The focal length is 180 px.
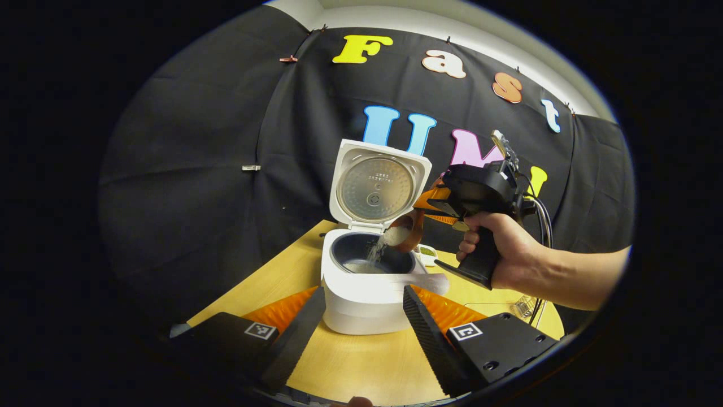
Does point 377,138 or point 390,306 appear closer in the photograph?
point 390,306

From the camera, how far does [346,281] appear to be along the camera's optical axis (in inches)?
10.09

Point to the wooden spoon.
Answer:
[407, 232]

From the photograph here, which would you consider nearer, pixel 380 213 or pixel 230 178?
pixel 380 213

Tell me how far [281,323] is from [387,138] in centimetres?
80.5

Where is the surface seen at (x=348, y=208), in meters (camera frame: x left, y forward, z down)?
(0.039, 0.485, 0.007)

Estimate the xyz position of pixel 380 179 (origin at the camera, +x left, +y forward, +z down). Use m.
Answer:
(-0.045, 0.451, -0.078)

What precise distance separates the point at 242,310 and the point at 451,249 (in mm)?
923

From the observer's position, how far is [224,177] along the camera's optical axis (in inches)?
24.97

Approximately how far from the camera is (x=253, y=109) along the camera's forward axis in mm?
629

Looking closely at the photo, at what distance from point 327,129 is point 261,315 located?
84.2 cm

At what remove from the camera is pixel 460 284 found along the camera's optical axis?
1.734ft

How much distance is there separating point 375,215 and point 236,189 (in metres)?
0.693

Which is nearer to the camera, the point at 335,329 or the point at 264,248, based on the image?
the point at 335,329

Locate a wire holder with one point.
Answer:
(522, 307)

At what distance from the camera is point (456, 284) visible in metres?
0.527

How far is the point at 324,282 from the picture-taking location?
253 millimetres

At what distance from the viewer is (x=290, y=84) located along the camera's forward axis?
0.680 meters

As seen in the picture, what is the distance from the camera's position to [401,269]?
42.9 centimetres

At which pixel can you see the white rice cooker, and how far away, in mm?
(367, 293), 241 mm
